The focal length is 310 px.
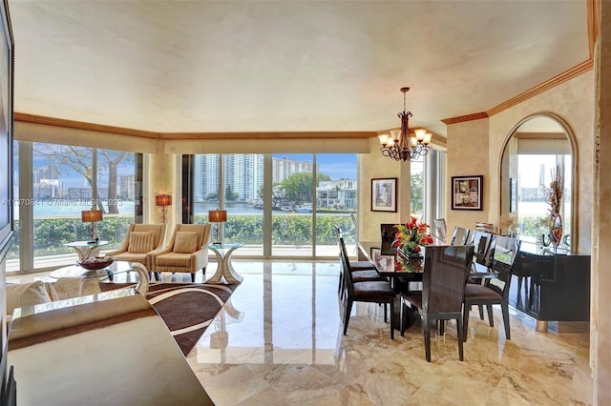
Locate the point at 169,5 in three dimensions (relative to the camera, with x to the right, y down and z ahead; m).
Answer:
(-0.92, -1.34, 2.08)

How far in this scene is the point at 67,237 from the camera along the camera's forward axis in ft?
19.0

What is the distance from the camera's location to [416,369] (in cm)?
251

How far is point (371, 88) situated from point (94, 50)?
2.82 m

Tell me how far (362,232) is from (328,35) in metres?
4.56

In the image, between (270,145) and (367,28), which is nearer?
(367,28)

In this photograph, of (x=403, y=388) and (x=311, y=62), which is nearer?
(x=403, y=388)

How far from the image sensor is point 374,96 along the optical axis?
13.0 ft

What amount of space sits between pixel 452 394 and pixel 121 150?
6.38m

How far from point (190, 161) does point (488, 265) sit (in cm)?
594

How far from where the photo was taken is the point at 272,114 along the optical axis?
16.1ft

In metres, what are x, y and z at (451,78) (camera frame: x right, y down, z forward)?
(1.58, -1.35, 3.33)

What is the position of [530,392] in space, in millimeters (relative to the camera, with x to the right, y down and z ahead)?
(1626, 1370, 2225)

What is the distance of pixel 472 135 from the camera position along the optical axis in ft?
15.5

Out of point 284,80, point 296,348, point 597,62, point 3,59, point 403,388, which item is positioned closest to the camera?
point 3,59

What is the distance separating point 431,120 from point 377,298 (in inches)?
134

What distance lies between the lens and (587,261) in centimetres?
298

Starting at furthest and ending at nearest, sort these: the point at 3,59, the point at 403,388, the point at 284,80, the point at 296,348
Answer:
the point at 284,80
the point at 296,348
the point at 403,388
the point at 3,59

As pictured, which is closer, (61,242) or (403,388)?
(403,388)

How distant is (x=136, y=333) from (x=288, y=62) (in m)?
2.64

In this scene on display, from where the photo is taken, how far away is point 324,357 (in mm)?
2680

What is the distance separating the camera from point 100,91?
12.4 ft

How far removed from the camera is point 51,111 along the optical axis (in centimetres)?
470
